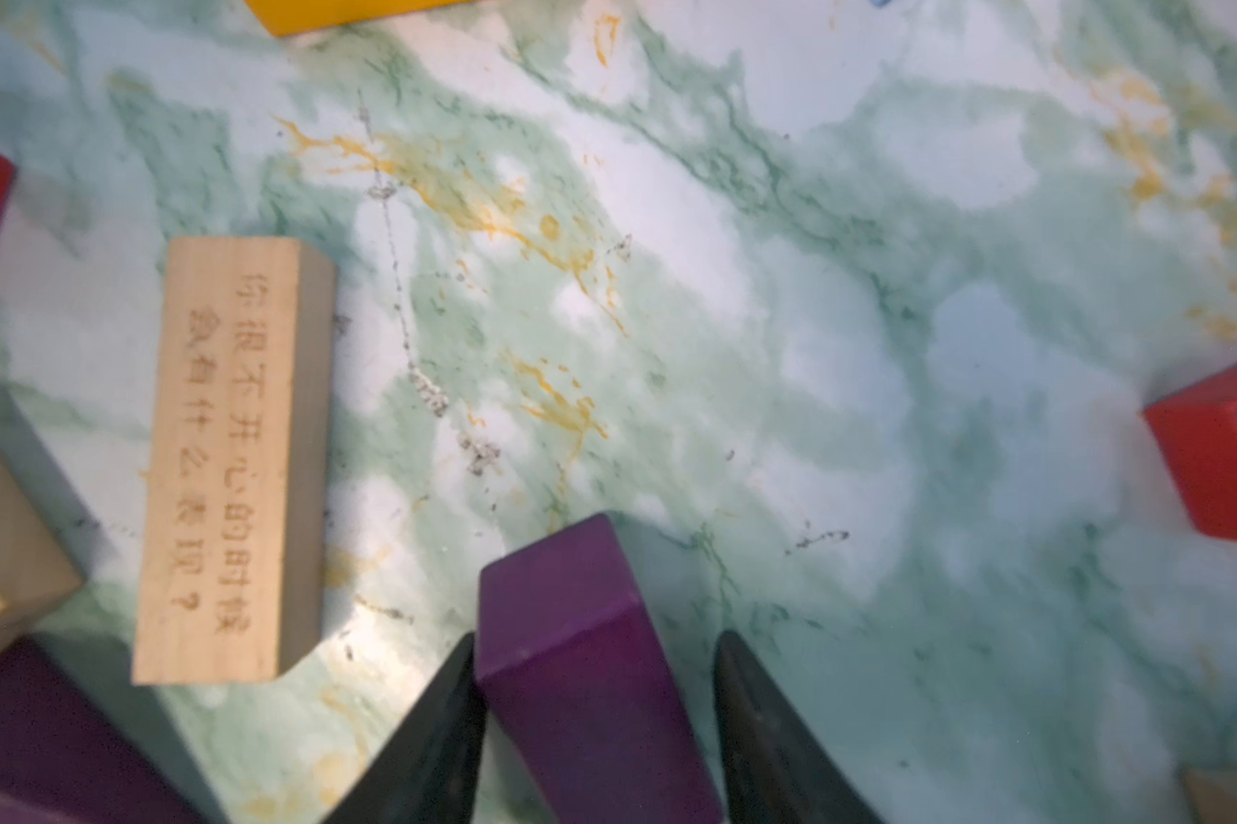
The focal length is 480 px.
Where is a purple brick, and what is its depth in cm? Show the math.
Position in the image: (572, 673)
Edge pixels: (503, 728), (667, 664)
Span in pixels = √((667 − 503)² + (728 − 664)²) = 176 px
Physical span ≈ 2.8 cm
Distance from the camera = focal length × physical span ÷ span in pixels = 480 × 2.8 ÷ 176 = 7.6 cm
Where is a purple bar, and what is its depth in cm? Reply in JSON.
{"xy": [20, 757], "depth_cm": 8.0}
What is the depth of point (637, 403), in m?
0.107
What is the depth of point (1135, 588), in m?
0.111
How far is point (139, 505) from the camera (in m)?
0.097
